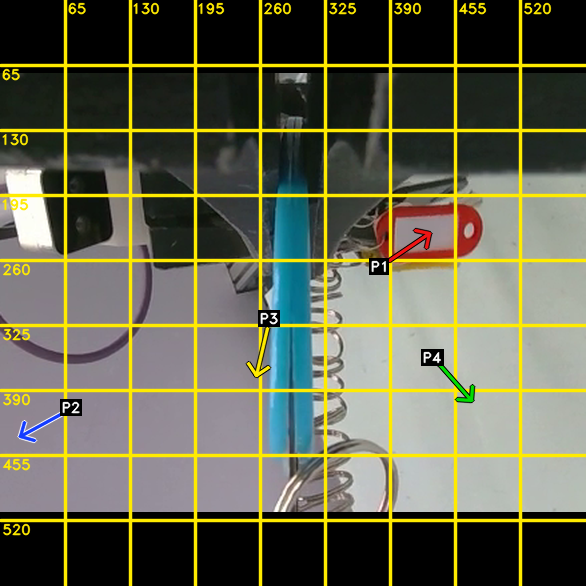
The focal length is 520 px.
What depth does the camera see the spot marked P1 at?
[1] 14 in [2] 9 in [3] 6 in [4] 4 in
2
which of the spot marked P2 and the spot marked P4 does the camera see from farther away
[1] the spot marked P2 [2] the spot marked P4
1
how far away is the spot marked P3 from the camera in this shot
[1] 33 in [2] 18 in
1
